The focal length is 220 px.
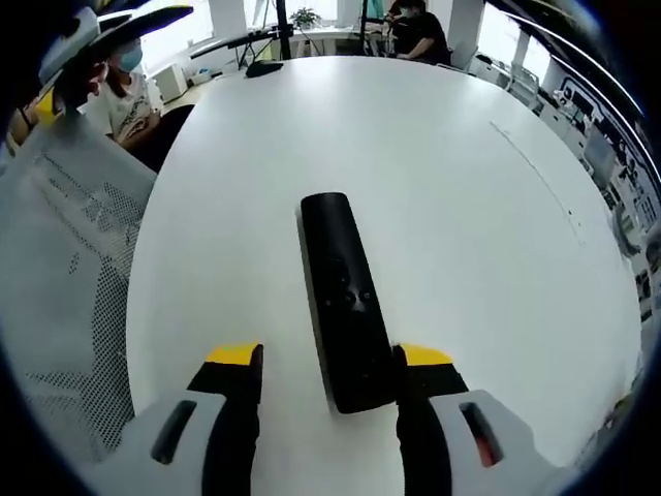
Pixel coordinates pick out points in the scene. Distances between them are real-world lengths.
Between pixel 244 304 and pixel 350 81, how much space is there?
0.432m

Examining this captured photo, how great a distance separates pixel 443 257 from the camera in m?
0.149

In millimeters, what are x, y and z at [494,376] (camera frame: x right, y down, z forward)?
(119, 93, 101)

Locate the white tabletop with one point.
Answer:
[465, 207]

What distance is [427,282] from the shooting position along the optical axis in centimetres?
14.0

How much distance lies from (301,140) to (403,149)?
0.114m

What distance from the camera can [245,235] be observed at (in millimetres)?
161

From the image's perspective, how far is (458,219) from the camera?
0.166 metres

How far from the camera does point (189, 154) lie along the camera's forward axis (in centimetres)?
22.6

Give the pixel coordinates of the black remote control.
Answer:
(346,300)

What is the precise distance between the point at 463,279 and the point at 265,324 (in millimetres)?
143

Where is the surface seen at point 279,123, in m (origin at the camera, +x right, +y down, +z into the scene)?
(-0.064, -0.162, 0.245)

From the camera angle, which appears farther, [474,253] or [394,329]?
[474,253]

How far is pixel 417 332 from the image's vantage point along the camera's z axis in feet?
0.405

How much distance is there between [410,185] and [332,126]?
0.126 m

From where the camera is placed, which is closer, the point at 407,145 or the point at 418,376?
the point at 418,376

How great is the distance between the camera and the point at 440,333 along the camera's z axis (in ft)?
0.400

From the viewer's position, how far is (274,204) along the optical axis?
0.576 ft

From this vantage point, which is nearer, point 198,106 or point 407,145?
point 407,145
